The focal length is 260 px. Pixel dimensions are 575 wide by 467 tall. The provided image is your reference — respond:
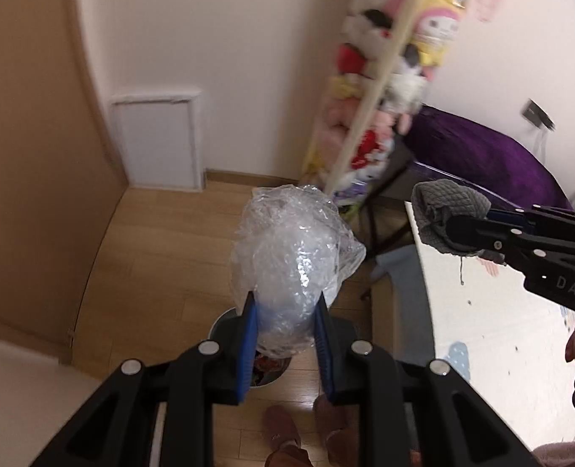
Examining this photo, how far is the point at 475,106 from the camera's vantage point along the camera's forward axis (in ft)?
2.234

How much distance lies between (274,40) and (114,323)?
1.116m

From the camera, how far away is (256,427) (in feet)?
2.229

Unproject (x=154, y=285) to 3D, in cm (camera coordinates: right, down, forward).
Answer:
(-50.8, 19.6, 87.8)

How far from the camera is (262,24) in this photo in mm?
579

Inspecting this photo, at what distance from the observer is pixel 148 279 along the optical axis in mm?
883

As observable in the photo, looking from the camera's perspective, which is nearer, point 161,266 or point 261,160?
point 161,266

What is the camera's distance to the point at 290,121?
899 mm

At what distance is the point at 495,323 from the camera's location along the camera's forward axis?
0.471 m

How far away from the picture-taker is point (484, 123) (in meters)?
0.731

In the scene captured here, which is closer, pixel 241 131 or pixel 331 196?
pixel 331 196

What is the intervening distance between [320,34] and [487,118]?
2.303ft

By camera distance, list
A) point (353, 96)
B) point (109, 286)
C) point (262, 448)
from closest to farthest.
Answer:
point (353, 96), point (262, 448), point (109, 286)

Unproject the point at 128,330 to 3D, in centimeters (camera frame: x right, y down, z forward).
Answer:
(-58.1, 35.4, 76.6)

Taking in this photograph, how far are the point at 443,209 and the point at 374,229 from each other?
38.31 inches

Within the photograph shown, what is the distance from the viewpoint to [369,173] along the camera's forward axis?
790mm

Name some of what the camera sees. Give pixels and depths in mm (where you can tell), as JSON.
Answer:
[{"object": "round white trash bin", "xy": [221, 324]}, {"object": "pale wooden floor", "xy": [166, 232], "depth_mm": 1002}]

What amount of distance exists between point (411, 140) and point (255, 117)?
21.81 inches
